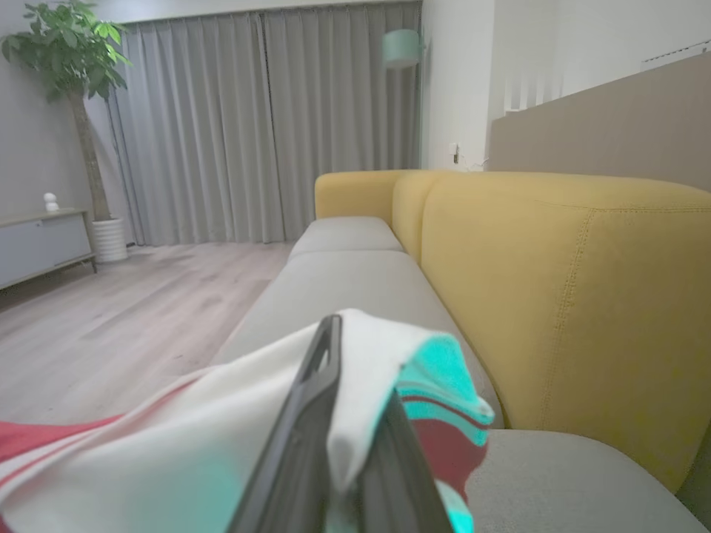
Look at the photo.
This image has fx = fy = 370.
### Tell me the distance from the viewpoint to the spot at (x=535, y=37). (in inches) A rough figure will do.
Around 64 in.

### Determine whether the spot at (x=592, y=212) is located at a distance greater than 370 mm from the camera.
Yes

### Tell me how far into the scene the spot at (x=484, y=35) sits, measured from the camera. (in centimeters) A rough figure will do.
Maybe 175 cm.

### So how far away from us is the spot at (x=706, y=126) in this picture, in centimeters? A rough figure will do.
Looks like 63 cm.

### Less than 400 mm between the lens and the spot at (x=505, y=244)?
No

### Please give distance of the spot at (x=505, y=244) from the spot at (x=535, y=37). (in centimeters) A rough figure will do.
I'd say 140 cm.

